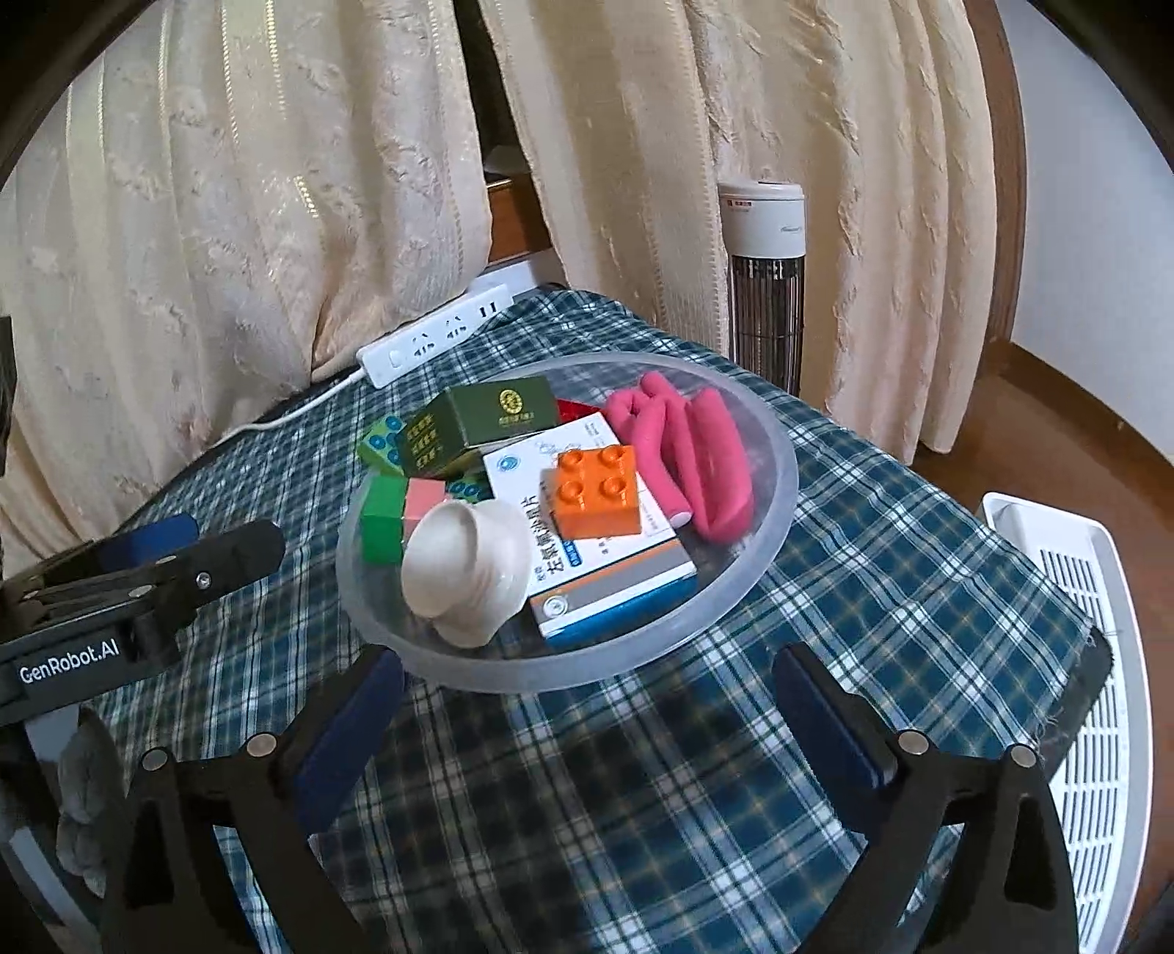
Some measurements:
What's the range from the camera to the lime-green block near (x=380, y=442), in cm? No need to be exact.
23 centimeters
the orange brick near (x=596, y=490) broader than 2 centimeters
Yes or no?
yes
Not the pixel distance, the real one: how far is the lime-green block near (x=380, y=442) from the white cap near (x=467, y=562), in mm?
109 millimeters
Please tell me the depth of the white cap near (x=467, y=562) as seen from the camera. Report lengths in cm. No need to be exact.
17 centimeters
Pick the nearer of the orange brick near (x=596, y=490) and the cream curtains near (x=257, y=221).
the orange brick
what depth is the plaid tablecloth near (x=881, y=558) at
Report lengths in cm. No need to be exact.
17 centimeters
